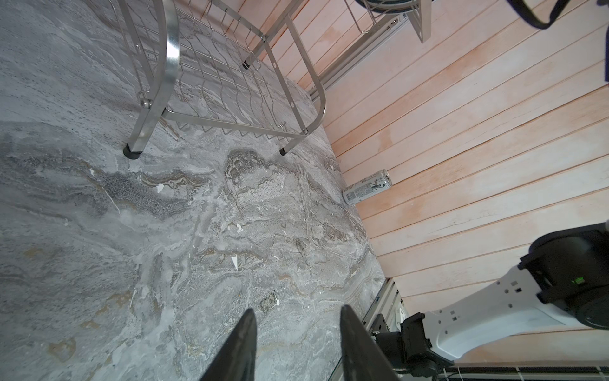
[INFO] pre-approach fingertip alignment for the dish rack located at column 206, row 83: left 16.8 centimetres, then up 8.5 centimetres
[INFO] gripper approach distance the dish rack located at column 206, row 83: 39.0 centimetres
